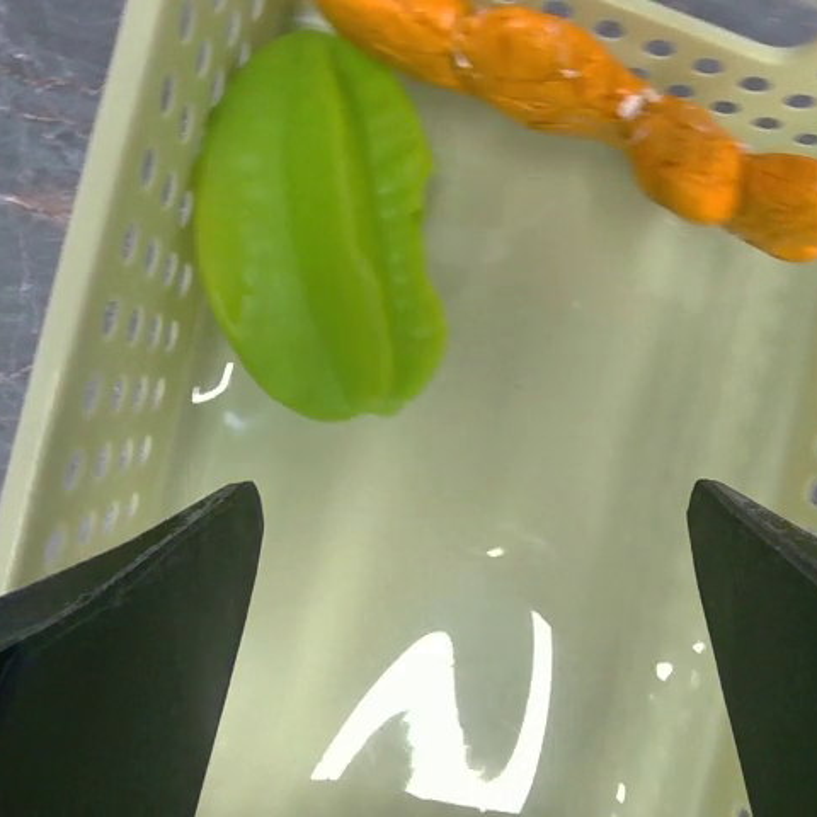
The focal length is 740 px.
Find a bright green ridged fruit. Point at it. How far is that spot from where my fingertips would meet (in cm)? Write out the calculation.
Where the fingertips would meet: pixel (475, 503), depth ≈ 14.9 cm
Bright green ridged fruit: pixel (315, 162), depth ≈ 16.1 cm
Forward = object depth - fingertip depth = 16.1 - 14.9 = 1.2 cm
Right of the fingertips ≈ -3.5 cm
Down from the fingertips ≈ -7.3 cm
Straight-line distance = √(forward² + right² + down²) = √(1.2² + (-3.5)² + (-7.3)²) = 8.2 cm
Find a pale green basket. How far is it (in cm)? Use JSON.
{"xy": [666, 361], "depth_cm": 23.6}
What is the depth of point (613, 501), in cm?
23.3
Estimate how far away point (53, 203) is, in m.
0.20
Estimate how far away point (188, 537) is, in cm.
11.3
